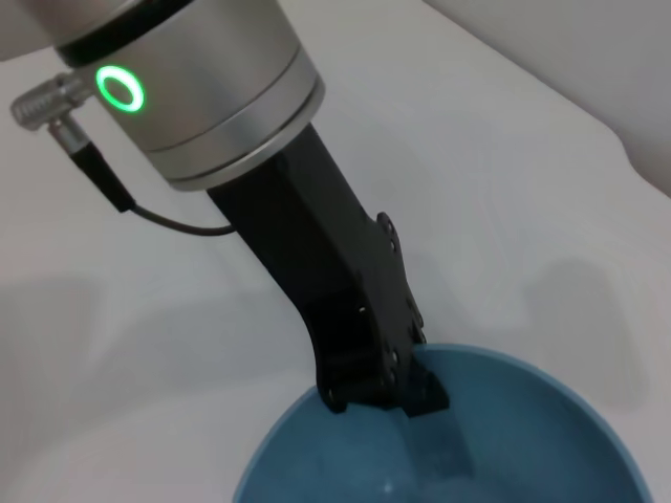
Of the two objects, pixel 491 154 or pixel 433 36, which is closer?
pixel 491 154

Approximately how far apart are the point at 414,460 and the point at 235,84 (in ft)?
0.70

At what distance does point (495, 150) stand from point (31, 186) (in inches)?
14.12

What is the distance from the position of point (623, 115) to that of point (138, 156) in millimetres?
380

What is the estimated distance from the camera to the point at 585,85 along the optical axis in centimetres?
51.3

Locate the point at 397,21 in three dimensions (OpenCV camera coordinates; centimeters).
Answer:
(5.4, -22.8, 63.0)

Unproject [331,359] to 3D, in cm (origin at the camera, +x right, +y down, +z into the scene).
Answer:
(-0.5, 4.5, 26.5)

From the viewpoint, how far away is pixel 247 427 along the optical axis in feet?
1.16

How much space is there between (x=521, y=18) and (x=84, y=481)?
0.47m

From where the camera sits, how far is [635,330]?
0.39 m

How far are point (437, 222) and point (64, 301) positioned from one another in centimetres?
25.6

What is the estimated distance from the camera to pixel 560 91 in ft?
1.78

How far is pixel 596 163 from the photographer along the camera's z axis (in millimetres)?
486

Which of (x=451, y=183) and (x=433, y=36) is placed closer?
(x=451, y=183)

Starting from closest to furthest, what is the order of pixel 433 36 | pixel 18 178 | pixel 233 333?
pixel 233 333 → pixel 18 178 → pixel 433 36

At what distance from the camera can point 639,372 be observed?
0.37 metres

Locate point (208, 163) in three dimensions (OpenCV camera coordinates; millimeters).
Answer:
(-44, -29, 210)

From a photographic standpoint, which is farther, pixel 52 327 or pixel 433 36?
pixel 433 36

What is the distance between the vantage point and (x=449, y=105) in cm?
53.9

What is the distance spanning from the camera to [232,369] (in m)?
0.38

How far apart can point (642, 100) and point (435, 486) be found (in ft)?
1.06

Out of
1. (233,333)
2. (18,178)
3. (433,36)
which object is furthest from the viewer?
(433,36)

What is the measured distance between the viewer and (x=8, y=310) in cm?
41.3
